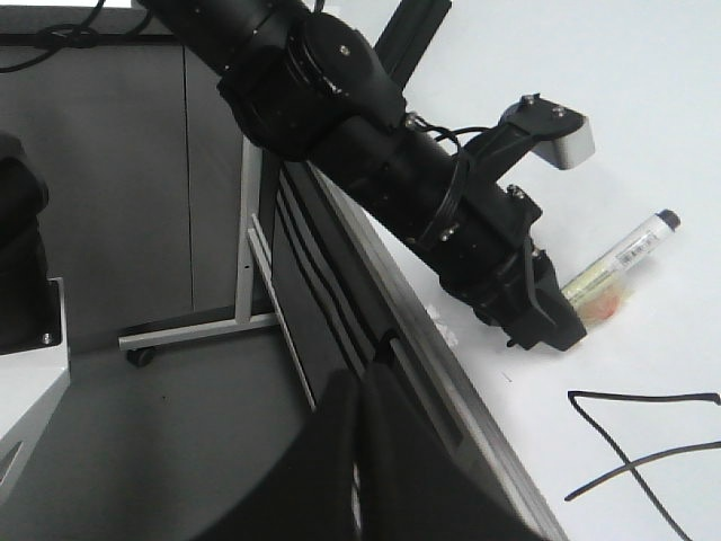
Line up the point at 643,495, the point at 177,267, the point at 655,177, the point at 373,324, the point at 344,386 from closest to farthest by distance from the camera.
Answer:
the point at 344,386
the point at 643,495
the point at 655,177
the point at 373,324
the point at 177,267

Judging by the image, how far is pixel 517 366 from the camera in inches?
14.94

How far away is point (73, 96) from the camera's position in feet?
2.90

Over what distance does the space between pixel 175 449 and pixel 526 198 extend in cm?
117.1

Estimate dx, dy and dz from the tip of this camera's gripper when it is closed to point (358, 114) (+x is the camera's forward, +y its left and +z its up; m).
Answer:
(0.162, 0.004, 0.105)

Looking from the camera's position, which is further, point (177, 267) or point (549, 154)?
point (177, 267)

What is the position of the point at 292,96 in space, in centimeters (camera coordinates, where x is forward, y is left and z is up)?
(27.5, 3.6, 8.1)

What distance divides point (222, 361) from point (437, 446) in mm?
1438

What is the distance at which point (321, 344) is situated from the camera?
0.78m

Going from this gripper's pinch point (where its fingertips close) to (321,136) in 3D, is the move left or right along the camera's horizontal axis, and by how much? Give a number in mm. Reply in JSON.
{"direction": "left", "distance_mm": 24}

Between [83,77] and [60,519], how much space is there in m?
0.86

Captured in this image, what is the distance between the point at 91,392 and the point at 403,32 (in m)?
1.16

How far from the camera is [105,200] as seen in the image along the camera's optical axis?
1044 mm

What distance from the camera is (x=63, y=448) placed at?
1.22 metres

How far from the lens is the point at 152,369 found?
1405 millimetres

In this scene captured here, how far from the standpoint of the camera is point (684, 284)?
346 millimetres

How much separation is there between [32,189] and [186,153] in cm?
64.5

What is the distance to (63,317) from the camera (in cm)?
48.4

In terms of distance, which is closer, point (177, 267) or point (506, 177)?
point (506, 177)

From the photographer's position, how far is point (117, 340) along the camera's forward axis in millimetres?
1338

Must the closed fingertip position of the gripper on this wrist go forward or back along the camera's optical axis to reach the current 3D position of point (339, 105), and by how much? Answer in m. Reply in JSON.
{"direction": "forward", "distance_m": 0.154}

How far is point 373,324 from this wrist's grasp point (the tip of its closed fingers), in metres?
0.50

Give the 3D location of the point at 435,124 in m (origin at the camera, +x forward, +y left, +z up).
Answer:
(0.527, -0.067, 0.128)

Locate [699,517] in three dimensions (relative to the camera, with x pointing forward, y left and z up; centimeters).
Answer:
(29.1, -17.5, -13.6)

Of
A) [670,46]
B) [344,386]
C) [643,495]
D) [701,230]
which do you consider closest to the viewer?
[344,386]

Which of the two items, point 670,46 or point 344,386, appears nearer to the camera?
point 344,386

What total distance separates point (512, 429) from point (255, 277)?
1002 mm
